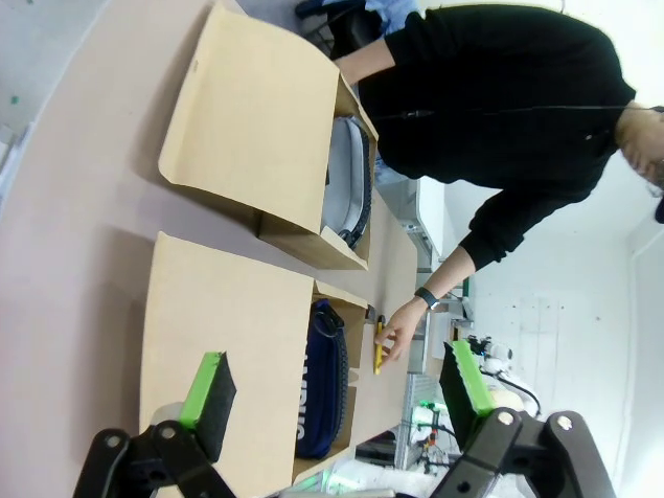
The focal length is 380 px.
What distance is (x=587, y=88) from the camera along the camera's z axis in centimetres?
54.9

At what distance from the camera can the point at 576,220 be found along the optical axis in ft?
10.712

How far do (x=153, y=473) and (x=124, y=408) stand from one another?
244mm

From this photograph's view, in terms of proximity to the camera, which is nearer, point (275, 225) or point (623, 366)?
point (275, 225)

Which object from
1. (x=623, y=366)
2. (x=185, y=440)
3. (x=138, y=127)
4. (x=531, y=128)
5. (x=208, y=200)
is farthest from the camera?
(x=623, y=366)

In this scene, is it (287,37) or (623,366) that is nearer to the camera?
(287,37)

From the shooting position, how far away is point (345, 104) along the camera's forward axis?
55.3 cm

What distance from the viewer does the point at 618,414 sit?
277.1cm

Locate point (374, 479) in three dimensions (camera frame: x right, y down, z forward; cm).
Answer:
(12.0, 64.3, 92.0)

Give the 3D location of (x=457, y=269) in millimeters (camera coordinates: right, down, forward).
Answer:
(294, 47, 855)

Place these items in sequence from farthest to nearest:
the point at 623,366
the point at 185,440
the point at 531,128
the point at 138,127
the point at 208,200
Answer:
the point at 623,366, the point at 531,128, the point at 208,200, the point at 138,127, the point at 185,440

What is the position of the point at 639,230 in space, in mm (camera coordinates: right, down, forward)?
(3264, -208, 3080)

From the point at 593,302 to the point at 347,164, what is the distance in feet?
12.591

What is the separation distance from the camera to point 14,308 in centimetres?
19.4

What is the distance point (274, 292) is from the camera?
36.9 cm

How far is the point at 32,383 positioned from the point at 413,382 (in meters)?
1.916

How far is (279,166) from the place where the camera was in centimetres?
38.9

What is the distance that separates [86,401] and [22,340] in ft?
0.248

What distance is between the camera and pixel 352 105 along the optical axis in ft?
1.811

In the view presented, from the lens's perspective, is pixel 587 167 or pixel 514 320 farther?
pixel 514 320

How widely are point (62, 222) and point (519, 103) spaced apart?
0.733 metres

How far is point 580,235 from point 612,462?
2463 millimetres

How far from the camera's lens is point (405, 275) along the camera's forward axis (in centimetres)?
111.0
